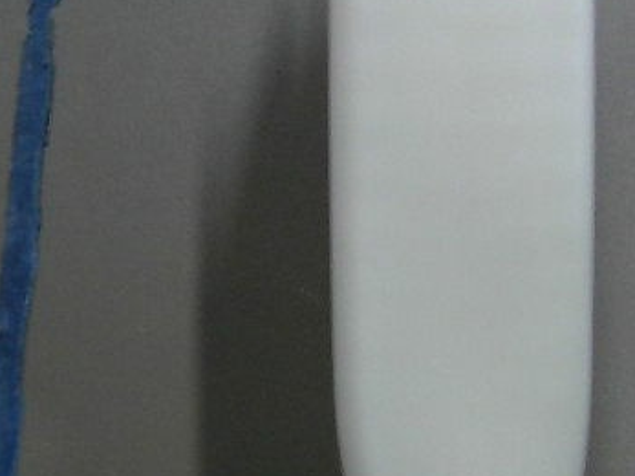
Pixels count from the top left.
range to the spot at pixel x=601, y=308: 22 cm
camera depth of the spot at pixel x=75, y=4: 23 cm
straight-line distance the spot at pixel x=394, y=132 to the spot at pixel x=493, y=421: 4 cm
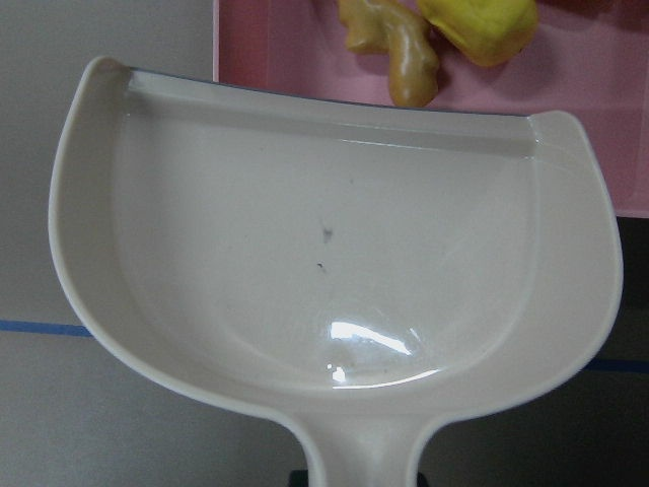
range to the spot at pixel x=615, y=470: 40 cm
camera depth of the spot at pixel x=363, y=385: 20 cm
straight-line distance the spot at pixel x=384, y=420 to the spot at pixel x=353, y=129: 14 cm
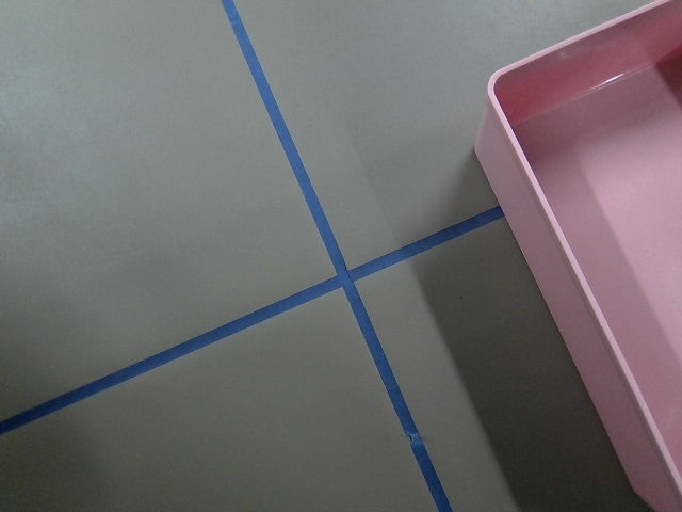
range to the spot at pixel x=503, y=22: 42 cm
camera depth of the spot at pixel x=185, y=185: 42 cm
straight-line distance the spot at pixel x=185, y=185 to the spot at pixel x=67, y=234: 11 cm
